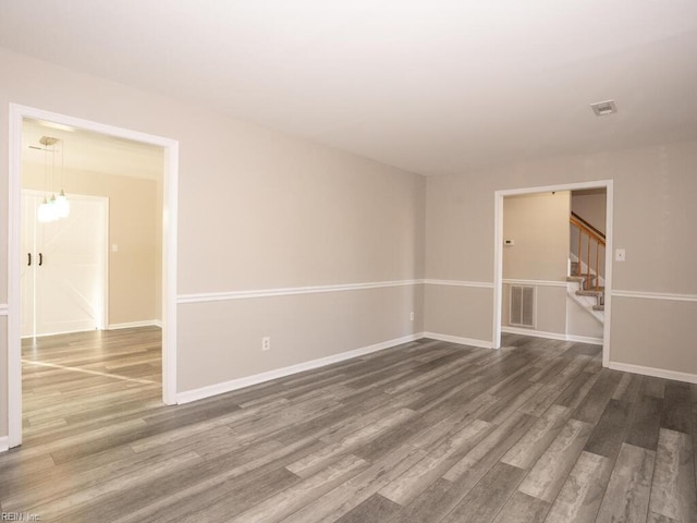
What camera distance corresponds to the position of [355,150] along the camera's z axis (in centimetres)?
466

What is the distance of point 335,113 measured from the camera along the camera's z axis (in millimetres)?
3443

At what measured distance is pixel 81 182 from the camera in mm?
6059

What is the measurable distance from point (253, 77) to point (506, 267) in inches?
206

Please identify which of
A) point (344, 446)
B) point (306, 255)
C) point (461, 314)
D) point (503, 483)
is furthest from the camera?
point (461, 314)

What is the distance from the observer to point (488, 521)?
1.85 metres

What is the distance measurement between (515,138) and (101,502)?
176 inches

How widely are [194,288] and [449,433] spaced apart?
7.76 ft

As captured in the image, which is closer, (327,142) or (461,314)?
(327,142)

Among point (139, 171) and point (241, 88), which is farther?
point (139, 171)

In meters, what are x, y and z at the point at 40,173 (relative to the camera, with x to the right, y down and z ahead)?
(-4.54, -1.29, 5.68)

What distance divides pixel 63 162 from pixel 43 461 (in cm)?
487

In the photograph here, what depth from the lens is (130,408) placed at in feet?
10.3

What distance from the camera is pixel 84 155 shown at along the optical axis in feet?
17.0

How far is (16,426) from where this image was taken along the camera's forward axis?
2.48 meters

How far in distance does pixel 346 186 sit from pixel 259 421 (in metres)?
2.87

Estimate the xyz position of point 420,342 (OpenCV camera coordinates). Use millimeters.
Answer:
(1066, 1194, 5664)

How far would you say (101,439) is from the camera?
2.61m

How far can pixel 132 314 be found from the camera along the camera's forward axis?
6645 millimetres

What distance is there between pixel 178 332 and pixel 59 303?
4.09m

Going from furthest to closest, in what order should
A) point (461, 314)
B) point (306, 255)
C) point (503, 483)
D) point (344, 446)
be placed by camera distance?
point (461, 314)
point (306, 255)
point (344, 446)
point (503, 483)

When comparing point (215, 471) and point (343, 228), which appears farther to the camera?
point (343, 228)

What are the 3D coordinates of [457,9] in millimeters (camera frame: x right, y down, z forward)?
(562, -1294, 1975)
